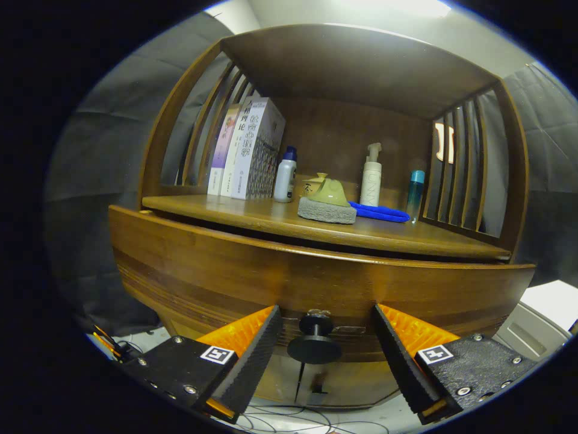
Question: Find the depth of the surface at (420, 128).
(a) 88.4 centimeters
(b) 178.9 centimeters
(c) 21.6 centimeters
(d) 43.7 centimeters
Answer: d

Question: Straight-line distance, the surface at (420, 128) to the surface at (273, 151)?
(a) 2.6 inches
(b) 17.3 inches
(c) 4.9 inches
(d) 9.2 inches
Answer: b

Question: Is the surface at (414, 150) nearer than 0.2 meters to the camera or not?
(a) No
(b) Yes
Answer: a

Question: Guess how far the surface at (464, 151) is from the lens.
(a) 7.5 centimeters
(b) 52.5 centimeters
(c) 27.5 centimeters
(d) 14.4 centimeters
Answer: c

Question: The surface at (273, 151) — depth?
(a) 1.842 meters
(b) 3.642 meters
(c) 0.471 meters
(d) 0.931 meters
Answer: c

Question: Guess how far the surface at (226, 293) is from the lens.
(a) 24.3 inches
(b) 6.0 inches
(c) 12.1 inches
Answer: b

